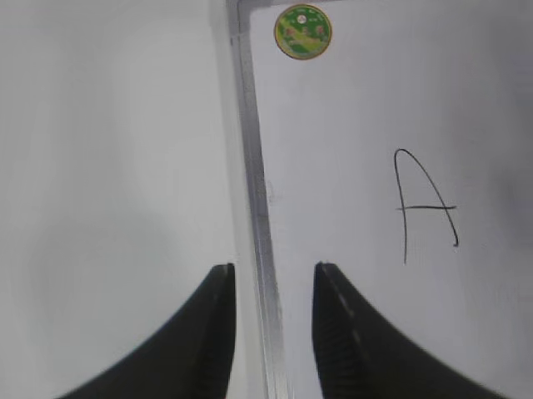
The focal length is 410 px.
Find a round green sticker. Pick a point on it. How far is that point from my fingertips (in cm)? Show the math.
Where the fingertips would meet: pixel (275, 306), depth ≈ 12.0 cm
Round green sticker: pixel (302, 32), depth ≈ 39.2 cm
Ahead = object depth − fingertip depth = 39.2 − 12.0 = 27.2 cm
Right of the fingertips ≈ 3.2 cm
Down from the fingertips ≈ -18.2 cm
Distance = √(ahead² + right² + down²) = √(27.2² + 3.2² + (-18.2)²) = 32.9 cm
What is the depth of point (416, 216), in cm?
38.2
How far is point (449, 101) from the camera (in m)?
0.391
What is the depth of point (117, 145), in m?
0.379
